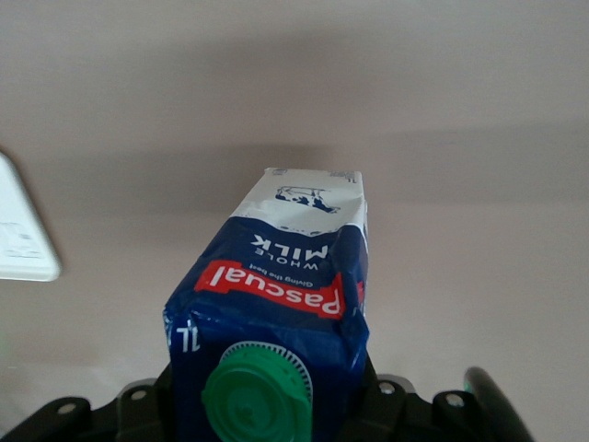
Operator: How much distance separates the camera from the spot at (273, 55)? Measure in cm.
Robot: 34.8cm
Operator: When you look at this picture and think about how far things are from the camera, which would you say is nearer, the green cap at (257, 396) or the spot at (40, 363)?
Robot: the green cap at (257, 396)
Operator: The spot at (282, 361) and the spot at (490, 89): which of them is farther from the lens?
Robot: the spot at (490, 89)
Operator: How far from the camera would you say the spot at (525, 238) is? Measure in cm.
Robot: 40.7cm
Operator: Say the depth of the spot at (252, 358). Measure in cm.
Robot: 10.5cm
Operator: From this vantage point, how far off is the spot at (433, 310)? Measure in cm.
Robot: 48.2cm
